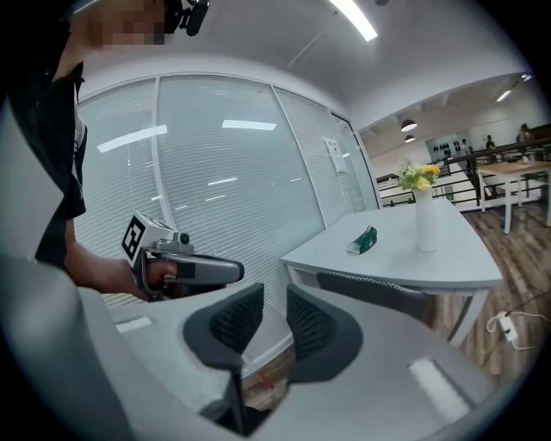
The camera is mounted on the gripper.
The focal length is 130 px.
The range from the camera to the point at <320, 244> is 33.2 in.
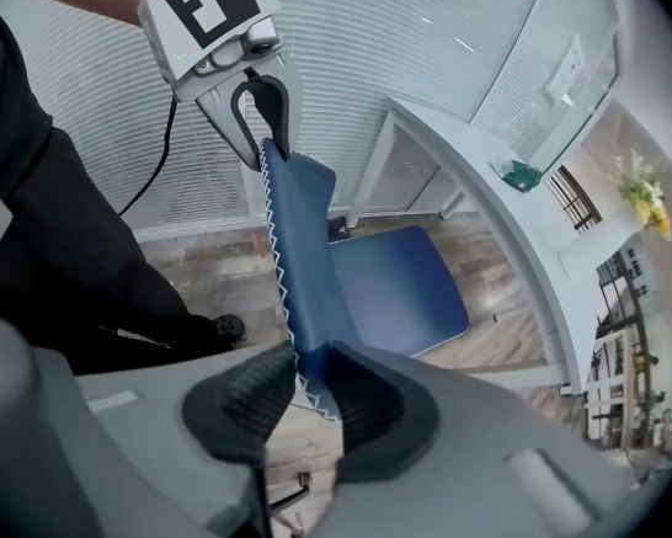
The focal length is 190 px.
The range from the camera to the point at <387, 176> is 37.8 in.
